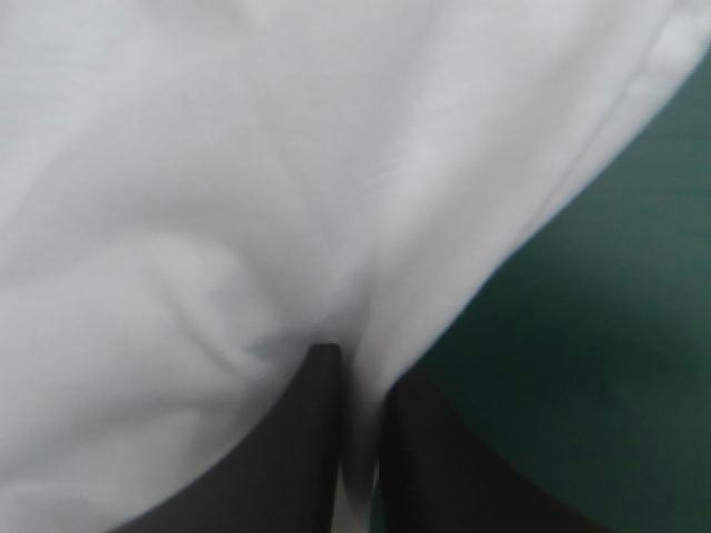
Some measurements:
I'm wondering how far the spot at (681, 382) is from the spot at (273, 279). (Unit: mm)
Answer: 86 millimeters
What's the distance to the spot at (616, 498) from the camera position (mm)?
Answer: 120 millimeters
Between the spot at (616, 498) and the spot at (667, 399), what's the distance (mm)?
Answer: 26 millimeters
depth from camera for the spot at (667, 399)
(Unit: mm)
Answer: 112 millimeters
